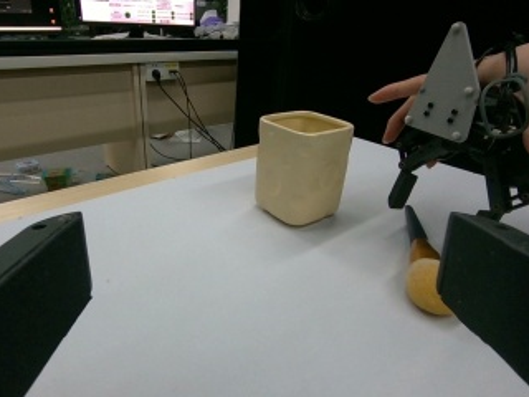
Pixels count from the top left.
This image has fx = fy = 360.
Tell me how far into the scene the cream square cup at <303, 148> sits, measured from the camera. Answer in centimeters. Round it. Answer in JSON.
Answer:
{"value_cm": 37}
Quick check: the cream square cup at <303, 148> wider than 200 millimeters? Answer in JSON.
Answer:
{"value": false}
